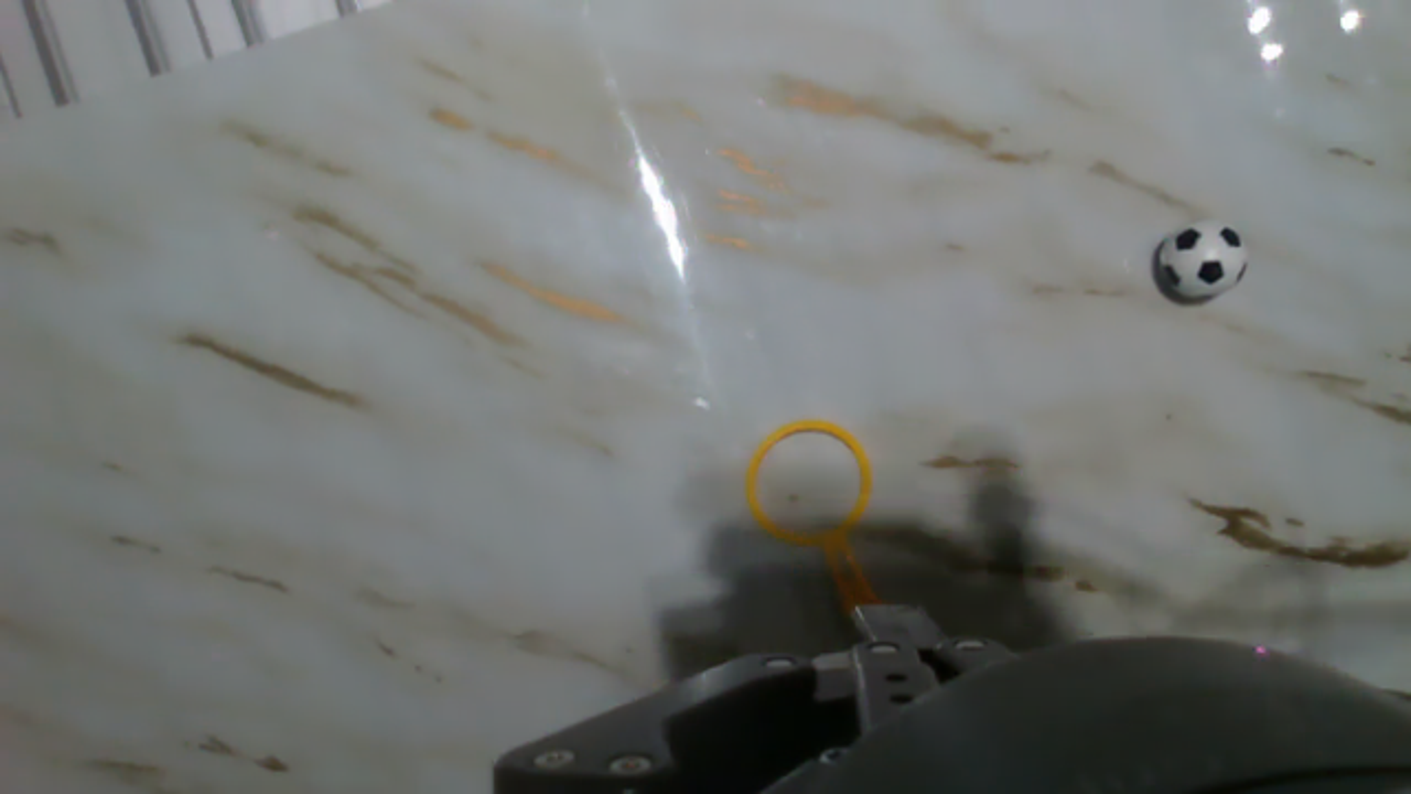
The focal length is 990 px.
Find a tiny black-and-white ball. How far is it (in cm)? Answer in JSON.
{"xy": [1202, 254], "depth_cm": 43.9}
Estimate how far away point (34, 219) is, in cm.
45.2
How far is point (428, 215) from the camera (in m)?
0.458
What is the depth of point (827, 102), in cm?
46.3
